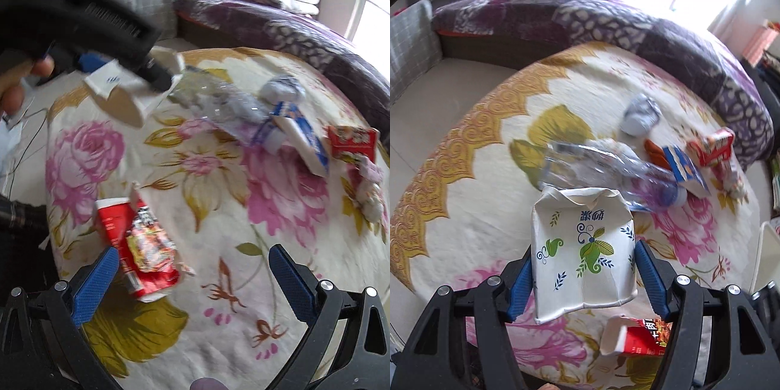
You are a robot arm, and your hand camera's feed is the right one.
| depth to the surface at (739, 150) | 43 cm |
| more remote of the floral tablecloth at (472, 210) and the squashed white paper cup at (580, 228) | The floral tablecloth |
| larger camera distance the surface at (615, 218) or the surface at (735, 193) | The surface at (735, 193) |
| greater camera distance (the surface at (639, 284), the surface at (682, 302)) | The surface at (639, 284) |
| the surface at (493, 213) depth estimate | 20 cm |
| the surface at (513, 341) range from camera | 15 cm |
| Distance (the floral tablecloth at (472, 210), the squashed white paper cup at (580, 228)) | 16 cm |
